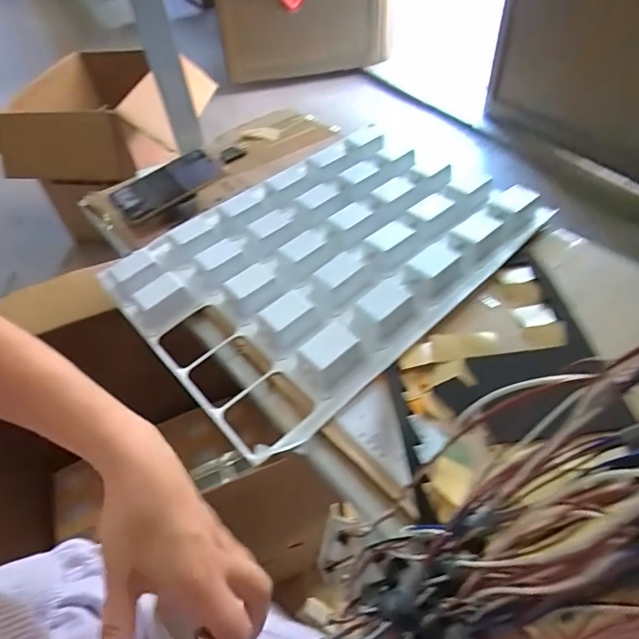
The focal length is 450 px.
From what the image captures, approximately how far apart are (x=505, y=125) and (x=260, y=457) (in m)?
2.031

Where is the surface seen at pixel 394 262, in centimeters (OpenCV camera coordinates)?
(9.2, -7.1, 55.3)

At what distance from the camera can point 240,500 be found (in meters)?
0.569

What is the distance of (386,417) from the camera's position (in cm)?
43.3

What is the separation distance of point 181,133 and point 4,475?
1218 mm

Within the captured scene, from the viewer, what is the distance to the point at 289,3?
86.93 inches

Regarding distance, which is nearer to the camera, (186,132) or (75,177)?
(75,177)

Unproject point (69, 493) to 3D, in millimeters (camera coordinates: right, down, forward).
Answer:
(-489, 340, 877)

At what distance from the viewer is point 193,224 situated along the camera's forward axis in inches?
24.55

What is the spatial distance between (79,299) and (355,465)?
591 mm

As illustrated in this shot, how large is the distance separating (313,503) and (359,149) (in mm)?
519

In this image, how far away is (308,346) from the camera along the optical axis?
46.1cm

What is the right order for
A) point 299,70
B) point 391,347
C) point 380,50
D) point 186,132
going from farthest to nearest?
point 380,50, point 299,70, point 186,132, point 391,347

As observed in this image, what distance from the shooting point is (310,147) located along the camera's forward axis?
76.7cm

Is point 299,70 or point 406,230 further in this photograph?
point 299,70

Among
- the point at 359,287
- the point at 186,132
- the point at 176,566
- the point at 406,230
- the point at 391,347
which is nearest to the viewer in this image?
the point at 176,566

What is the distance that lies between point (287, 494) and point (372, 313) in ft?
0.875

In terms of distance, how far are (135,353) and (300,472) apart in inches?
16.68

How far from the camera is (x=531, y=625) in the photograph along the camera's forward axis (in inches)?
12.11

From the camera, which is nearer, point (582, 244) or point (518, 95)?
point (582, 244)

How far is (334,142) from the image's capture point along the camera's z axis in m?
0.755

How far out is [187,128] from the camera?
1616 mm

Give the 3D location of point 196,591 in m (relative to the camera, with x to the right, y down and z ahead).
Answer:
(-0.076, 0.169, 0.279)
